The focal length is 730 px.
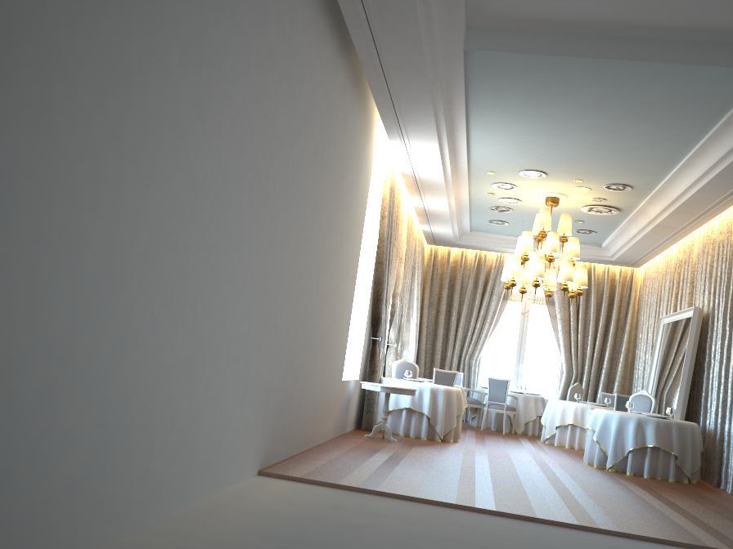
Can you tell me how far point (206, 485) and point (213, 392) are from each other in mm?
673

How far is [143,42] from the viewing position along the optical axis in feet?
11.4

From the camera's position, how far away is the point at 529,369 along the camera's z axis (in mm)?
23589

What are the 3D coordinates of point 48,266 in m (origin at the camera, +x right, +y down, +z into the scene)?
(-1.29, -0.03, 2.93)

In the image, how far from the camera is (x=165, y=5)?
143 inches

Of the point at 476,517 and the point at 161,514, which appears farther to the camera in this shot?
the point at 476,517

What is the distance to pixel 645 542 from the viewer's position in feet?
18.7

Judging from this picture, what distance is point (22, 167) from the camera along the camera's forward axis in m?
2.70

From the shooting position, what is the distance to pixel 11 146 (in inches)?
103

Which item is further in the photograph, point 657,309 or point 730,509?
point 657,309

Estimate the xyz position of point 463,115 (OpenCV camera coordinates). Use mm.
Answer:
(1218, -2000, 9110)

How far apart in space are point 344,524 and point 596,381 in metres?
13.2

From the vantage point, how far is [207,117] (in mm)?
4315

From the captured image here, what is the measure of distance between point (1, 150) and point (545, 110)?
720 centimetres

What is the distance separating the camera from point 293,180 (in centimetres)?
627

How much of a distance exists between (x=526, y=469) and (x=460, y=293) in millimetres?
8521

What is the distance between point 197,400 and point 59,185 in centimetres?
212

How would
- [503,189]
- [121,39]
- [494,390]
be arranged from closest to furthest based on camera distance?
[121,39], [503,189], [494,390]

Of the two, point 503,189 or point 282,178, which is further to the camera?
point 503,189

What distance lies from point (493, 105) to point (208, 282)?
530 cm

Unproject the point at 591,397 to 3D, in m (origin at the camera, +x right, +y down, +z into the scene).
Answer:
(5.13, 2.80, 16.54)

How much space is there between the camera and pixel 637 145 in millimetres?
9470

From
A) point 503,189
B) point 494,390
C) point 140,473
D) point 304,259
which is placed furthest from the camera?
point 494,390
